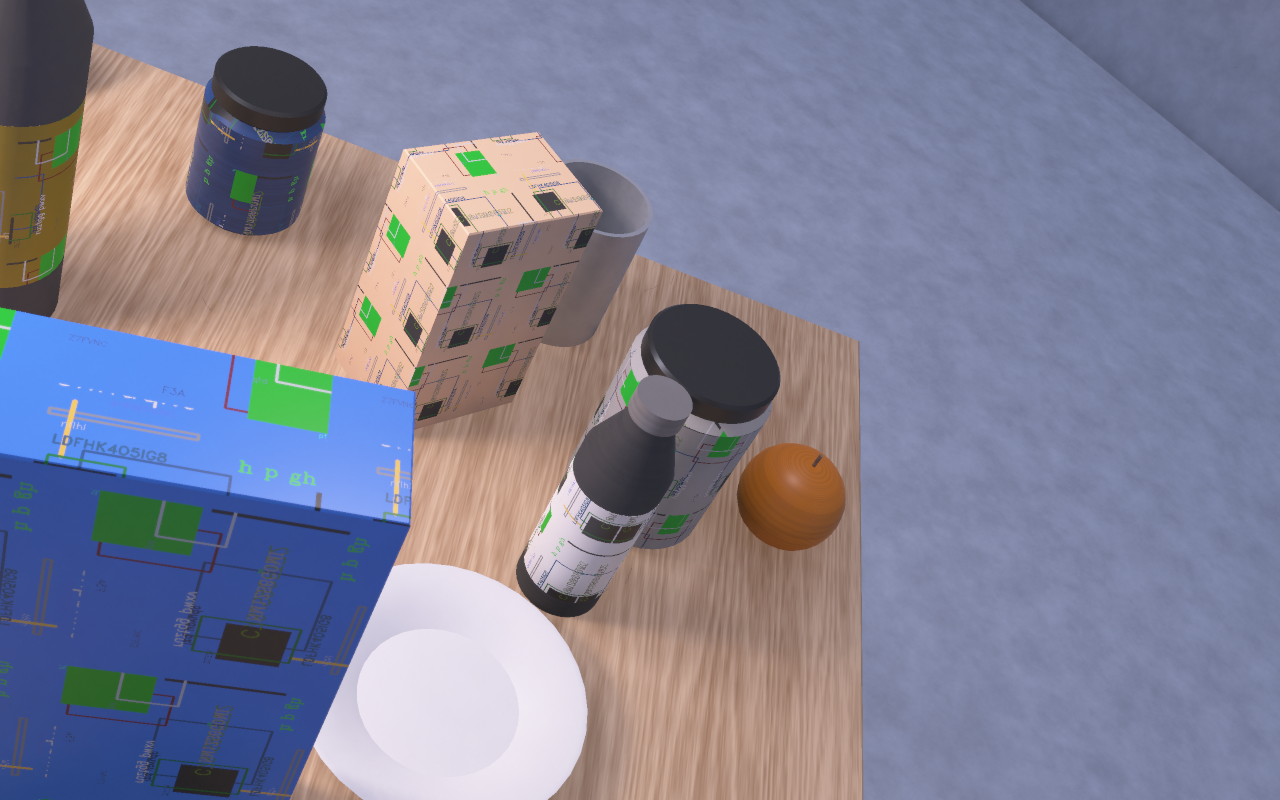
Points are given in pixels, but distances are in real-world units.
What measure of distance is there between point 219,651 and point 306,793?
20.5 centimetres

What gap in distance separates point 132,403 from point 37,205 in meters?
0.336

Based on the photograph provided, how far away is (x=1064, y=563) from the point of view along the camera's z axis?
1.976 m

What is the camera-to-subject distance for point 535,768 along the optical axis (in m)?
0.706

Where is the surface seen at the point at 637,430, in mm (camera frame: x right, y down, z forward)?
(-1, 15, 703)

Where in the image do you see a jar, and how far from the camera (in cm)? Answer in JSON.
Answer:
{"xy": [256, 140], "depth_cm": 83.8}

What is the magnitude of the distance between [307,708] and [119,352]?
15.5 centimetres

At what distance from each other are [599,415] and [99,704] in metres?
0.371

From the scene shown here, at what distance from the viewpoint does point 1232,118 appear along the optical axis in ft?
10.012

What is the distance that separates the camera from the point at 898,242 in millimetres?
2376

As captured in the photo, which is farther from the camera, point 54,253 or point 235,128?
point 235,128

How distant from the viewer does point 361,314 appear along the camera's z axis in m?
0.821

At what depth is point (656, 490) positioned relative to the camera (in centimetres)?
72.1

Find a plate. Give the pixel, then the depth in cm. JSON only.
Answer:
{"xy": [455, 695], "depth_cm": 72.6}

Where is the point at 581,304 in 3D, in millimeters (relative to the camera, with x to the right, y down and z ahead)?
(-38, -62, 914)

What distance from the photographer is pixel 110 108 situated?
0.930 metres

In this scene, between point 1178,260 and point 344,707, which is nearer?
point 344,707

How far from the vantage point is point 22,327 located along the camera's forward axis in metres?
0.436

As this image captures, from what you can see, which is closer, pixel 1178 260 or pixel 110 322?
pixel 110 322
